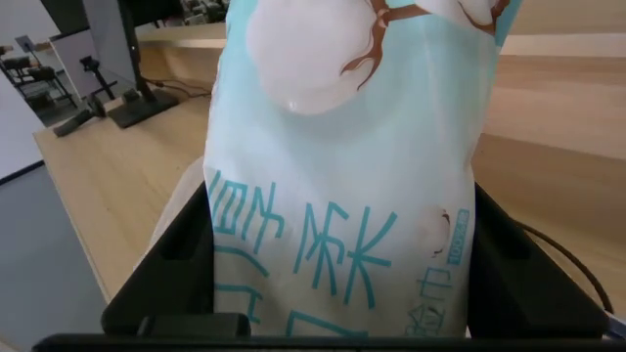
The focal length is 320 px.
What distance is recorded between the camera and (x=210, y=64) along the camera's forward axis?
96.8 cm

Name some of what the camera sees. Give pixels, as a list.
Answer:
- package (353, 176)
